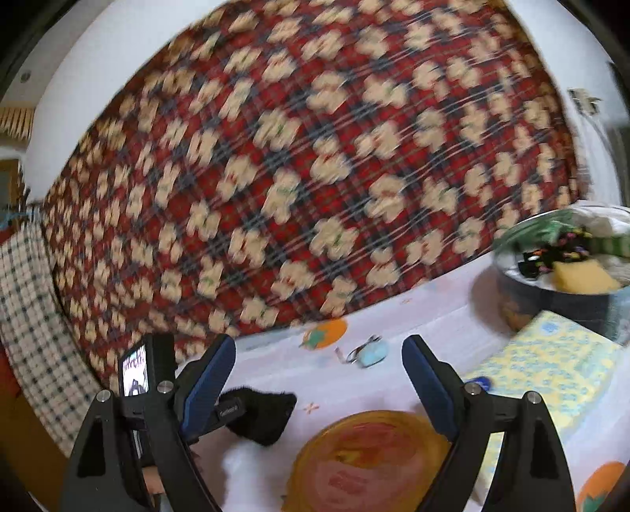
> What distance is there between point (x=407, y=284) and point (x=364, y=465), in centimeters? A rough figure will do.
36 cm
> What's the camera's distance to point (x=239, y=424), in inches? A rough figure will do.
9 in
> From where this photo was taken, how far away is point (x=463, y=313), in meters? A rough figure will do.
0.28 m
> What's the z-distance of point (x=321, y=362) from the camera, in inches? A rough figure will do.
14 in
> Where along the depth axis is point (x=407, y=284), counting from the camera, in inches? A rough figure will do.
17 in
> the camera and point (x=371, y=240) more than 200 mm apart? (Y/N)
Y
